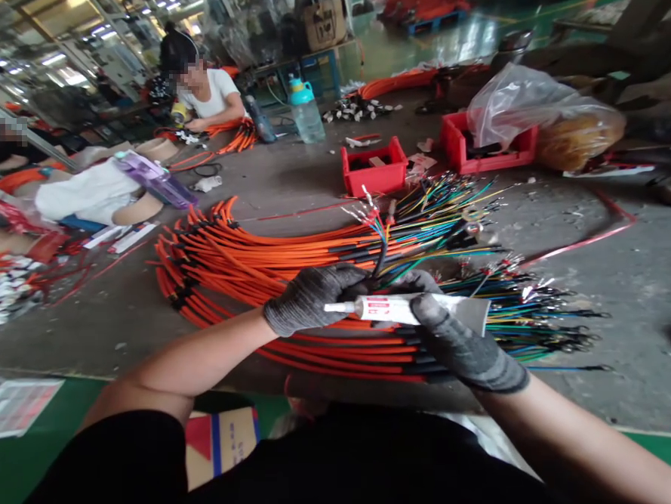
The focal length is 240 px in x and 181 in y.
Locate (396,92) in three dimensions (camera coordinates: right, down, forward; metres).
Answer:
(0.318, -1.137, 1.328)

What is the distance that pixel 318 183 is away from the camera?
31.12 inches

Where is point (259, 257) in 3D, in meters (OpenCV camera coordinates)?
(-0.180, 0.018, 0.537)

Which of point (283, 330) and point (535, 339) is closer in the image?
point (283, 330)

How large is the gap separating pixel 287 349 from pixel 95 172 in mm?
956

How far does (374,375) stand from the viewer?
0.374 meters

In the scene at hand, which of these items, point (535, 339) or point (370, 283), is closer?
point (370, 283)

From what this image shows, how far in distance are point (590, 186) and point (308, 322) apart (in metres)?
0.729

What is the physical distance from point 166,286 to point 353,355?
514 mm

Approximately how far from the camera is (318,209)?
0.690 metres

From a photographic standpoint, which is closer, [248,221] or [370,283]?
[370,283]

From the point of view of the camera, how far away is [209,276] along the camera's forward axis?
21.08 inches

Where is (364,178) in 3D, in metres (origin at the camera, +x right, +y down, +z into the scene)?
(0.071, -0.254, 0.632)

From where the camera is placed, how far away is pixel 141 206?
0.808 m

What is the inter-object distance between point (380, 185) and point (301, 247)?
32.0 cm

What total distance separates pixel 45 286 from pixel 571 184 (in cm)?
157.3

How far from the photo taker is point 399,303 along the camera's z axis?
0.199 metres

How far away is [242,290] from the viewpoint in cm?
50.3

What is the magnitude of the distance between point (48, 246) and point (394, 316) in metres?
1.375

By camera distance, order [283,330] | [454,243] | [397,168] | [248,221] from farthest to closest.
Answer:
[248,221] → [397,168] → [454,243] → [283,330]

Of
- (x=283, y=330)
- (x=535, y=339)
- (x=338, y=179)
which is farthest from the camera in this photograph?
(x=338, y=179)

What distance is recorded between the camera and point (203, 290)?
56.0cm

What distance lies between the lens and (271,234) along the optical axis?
0.639m
